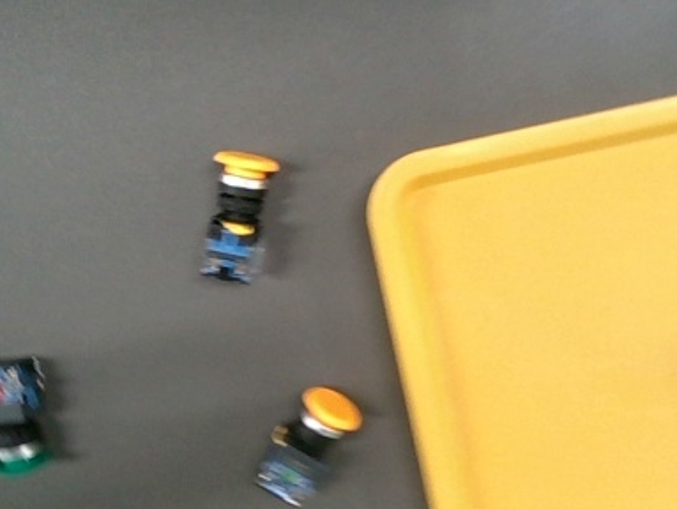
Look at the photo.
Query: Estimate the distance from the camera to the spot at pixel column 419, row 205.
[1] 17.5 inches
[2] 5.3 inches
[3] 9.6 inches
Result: [1] 17.5 inches
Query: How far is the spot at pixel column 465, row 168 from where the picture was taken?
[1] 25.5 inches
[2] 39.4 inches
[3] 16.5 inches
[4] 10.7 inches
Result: [3] 16.5 inches
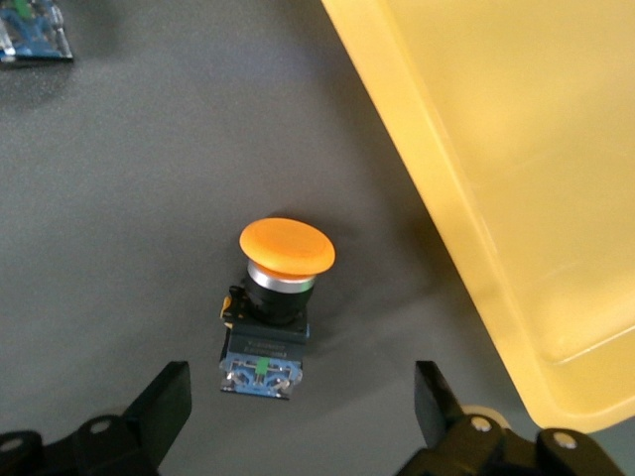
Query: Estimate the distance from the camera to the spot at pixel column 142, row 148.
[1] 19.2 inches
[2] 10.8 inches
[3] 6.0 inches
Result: [3] 6.0 inches
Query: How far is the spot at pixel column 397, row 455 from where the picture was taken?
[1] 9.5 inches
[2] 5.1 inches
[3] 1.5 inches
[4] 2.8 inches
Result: [1] 9.5 inches
